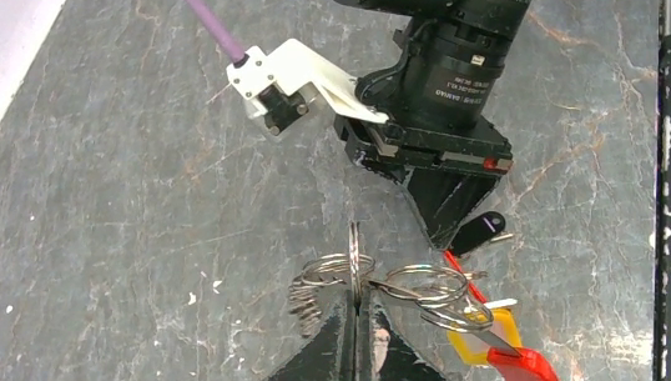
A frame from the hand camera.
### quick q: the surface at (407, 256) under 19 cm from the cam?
no

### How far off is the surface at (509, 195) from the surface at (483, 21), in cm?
16.7 cm

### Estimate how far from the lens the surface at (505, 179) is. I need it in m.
0.411 m

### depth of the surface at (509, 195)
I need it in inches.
15.9 in

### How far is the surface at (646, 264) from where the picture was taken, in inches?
13.6 in

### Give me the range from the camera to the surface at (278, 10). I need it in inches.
23.4 in

